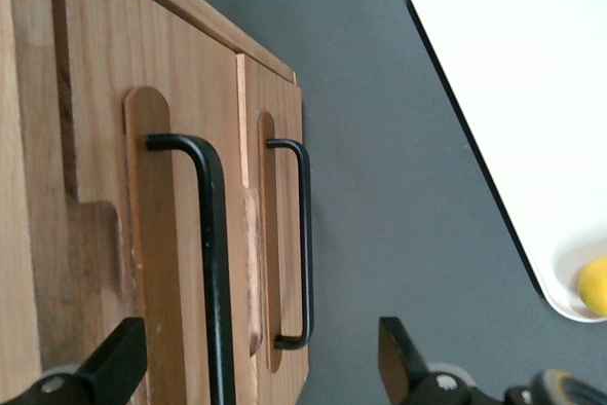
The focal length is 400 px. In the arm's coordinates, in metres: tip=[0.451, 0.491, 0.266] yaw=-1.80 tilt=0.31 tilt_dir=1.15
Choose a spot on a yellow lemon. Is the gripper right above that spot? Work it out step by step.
Yellow lemon: pixel (592, 285)
Spot straight below the gripper: (355, 217)
Error right in the picture ≈ 0.205 m
Error up in the picture ≈ -0.049 m
Picture right, in the arm's axes = (cos(yaw), sin(yaw)) = (cos(-1.80), sin(-1.80)) = (-0.227, -0.974)
Picture up, in the arm's axes = (-sin(yaw), cos(yaw)) = (0.974, -0.227)
Move = error right · picture right + error up · picture up = 0.205 · (-0.227, -0.974) + (-0.049) · (0.974, -0.227) = (-0.094, -0.189) m
Target = tip + move = (0.451, 0.491) + (-0.094, -0.189) = (0.357, 0.302) m
Length of the move = √((-0.094)² + (-0.189)²) = 0.211 m
Lined up (within 0.02 m)? 0.211 ≥ 0.02, so no
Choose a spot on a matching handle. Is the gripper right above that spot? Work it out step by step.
Matching handle: pixel (283, 341)
Spot straight below the gripper: (355, 217)
Error right in the picture ≈ -0.041 m
Error up in the picture ≈ -0.083 m
Picture right, in the arm's axes = (cos(yaw), sin(yaw)) = (cos(-1.80), sin(-1.80)) = (-0.227, -0.974)
Picture up, in the arm's axes = (-sin(yaw), cos(yaw)) = (0.974, -0.227)
Move = error right · picture right + error up · picture up = -0.041 · (-0.227, -0.974) + (-0.083) · (0.974, -0.227) = (-0.072, 0.059) m
Target = tip + move = (0.451, 0.491) + (-0.072, 0.059) = (0.379, 0.550) m
Length of the move = √((-0.072)² + 0.059²) = 0.093 m
Lined up (within 0.02 m)? 0.093 ≥ 0.02, so no
